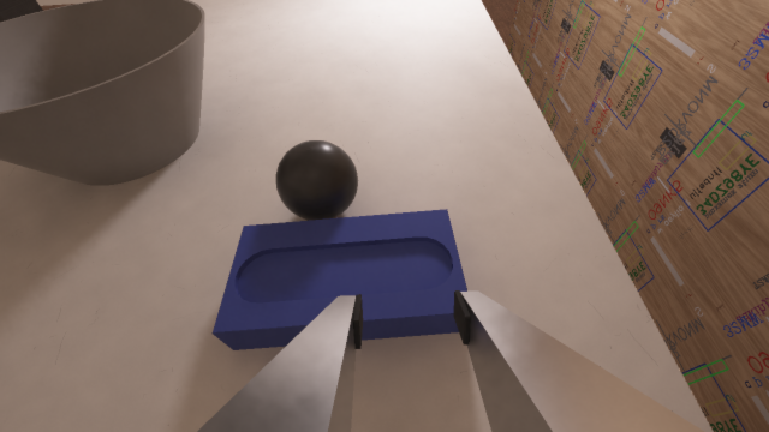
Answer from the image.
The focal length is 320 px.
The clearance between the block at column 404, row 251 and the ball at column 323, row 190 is 6 millimetres.
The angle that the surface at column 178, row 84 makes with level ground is 63°.
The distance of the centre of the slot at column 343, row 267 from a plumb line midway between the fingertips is 75 millimetres.
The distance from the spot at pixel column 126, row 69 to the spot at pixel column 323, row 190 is 359 millimetres.
